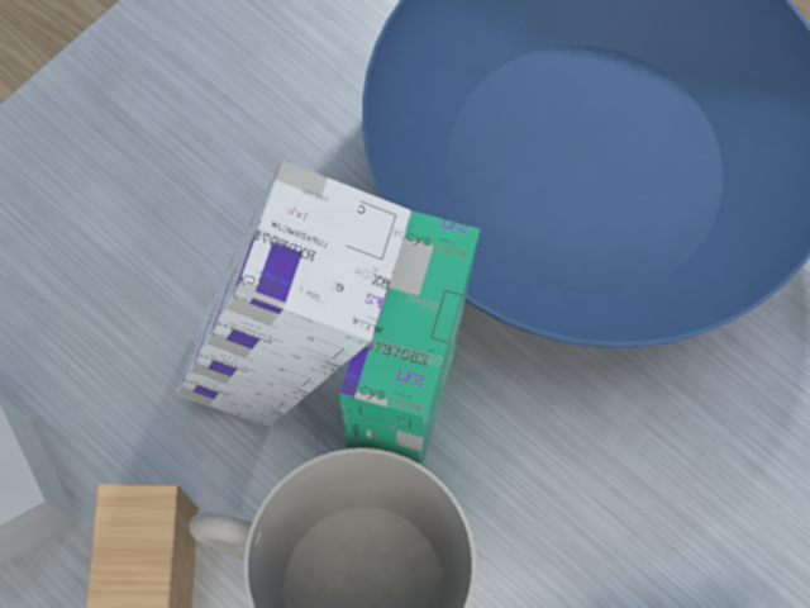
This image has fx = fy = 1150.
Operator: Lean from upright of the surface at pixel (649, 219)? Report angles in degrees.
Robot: 90°
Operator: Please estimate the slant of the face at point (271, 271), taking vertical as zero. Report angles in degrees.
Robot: 74°
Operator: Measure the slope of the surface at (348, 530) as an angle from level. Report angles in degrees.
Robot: 0°
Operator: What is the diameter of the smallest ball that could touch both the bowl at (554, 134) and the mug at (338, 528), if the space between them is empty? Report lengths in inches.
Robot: 3.2 inches
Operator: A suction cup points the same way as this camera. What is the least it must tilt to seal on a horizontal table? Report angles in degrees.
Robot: 19°
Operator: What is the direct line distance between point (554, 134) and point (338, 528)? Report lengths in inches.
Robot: 8.9 inches
